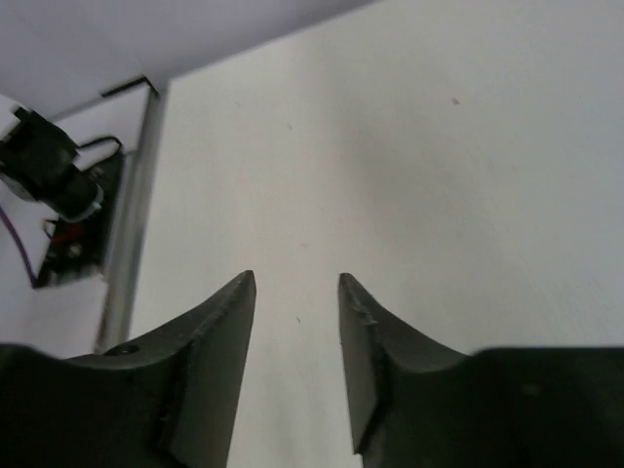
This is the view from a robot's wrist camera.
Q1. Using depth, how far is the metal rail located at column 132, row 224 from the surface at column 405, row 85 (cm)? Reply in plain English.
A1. Approximately 40.7 cm.

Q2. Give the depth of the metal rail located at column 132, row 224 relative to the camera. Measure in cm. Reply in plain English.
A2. I'd estimate 50.6 cm.

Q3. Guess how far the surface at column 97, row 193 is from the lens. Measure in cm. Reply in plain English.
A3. It's 52.5 cm away.

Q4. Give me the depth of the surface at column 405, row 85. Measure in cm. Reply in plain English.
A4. Roughly 50.3 cm from the viewpoint.

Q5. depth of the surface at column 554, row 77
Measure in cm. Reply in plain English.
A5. Around 43.4 cm.

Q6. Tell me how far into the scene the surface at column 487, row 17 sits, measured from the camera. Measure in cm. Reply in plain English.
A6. That's 53.6 cm.

